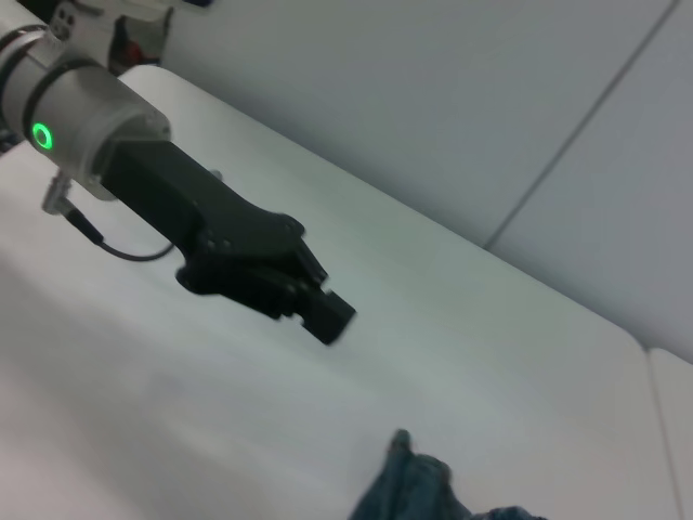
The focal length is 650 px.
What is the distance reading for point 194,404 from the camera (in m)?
0.399

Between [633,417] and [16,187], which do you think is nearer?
[16,187]

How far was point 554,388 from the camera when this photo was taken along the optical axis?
1.868 ft

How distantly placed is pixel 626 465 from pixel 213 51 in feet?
1.754

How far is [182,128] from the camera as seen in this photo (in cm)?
59.0

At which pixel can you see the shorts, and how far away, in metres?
(417, 489), 0.428 metres

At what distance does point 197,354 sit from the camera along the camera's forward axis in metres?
0.425

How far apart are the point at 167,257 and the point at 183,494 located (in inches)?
7.02

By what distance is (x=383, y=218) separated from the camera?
0.637 m

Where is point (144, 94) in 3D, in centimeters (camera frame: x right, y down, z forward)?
(-19.0, -15.2, 60.0)

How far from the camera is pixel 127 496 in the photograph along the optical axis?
13.51 inches

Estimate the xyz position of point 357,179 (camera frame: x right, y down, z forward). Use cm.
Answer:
(0.4, -8.4, 66.4)

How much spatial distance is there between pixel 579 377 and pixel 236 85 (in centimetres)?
43.7

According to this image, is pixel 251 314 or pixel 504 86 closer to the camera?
pixel 251 314

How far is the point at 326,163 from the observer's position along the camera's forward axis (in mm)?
660

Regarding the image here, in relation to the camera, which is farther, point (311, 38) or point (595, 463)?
point (311, 38)

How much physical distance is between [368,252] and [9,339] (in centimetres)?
30.1

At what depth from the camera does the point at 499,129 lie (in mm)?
633
